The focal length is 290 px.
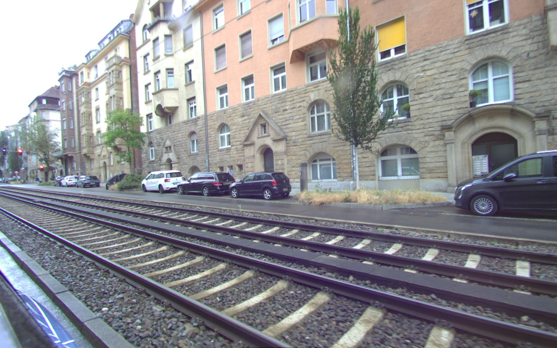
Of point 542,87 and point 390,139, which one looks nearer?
point 542,87

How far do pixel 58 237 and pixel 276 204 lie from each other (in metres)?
8.28

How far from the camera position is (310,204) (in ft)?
42.1

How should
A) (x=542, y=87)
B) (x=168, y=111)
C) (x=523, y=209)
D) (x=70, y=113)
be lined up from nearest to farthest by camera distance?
(x=523, y=209) → (x=542, y=87) → (x=168, y=111) → (x=70, y=113)

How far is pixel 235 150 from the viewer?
914 inches

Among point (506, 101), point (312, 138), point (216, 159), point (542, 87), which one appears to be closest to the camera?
point (542, 87)

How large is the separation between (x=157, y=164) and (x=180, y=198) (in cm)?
1527

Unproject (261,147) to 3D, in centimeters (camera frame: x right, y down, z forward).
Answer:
(-95, -181, 2142)

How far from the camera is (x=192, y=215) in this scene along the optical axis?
11.0 m

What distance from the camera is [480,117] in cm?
1269

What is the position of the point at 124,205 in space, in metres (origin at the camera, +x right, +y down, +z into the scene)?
(-7.69, 1.61, 14.90)

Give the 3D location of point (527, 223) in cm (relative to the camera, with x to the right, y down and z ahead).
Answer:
(678, 130, 774)

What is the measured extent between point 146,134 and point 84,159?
2012 centimetres

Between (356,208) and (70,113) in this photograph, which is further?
(70,113)

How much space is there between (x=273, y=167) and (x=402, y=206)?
1185 cm

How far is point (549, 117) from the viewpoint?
1105 cm

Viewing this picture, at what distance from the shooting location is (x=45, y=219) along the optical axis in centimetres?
1133

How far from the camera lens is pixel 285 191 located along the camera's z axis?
15.1 meters

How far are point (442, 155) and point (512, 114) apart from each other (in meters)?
2.99

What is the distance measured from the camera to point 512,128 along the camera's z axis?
12051 millimetres

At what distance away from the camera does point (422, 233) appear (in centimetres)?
1428

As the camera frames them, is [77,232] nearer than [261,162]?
Yes

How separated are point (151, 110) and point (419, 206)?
2990 cm
